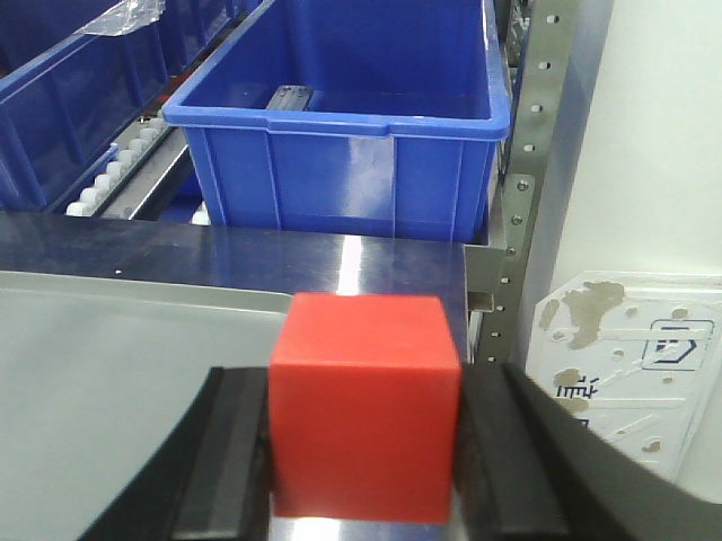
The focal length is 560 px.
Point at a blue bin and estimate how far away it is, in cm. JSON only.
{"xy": [387, 154], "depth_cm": 56.0}
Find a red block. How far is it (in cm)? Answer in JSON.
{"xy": [364, 377], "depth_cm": 10.0}
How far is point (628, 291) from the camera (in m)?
0.844
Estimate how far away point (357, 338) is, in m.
0.109
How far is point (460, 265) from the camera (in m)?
0.569
